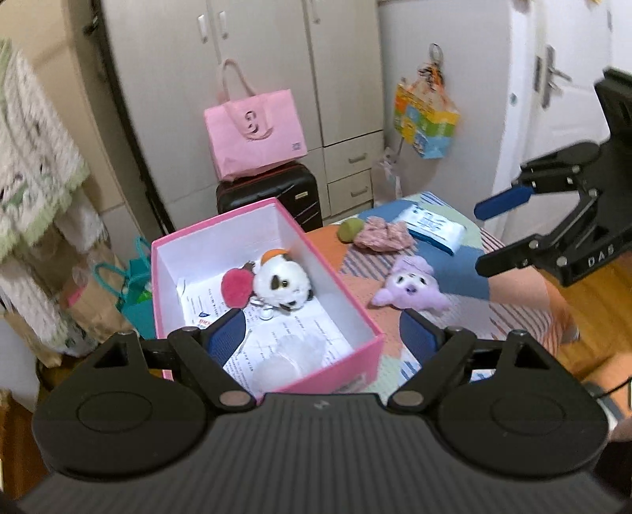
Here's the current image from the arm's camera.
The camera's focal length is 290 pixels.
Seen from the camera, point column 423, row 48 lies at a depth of ninety-one centimetres.
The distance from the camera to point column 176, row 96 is eighty-three centimetres.
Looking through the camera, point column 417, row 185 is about one hundred thirty-one centimetres away.
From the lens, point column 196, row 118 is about ninety-one centimetres away.
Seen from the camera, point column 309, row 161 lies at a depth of one hundred twenty-five centimetres.
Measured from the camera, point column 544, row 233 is one hundred twenty centimetres away.
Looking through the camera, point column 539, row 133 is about seventy-six centimetres away.
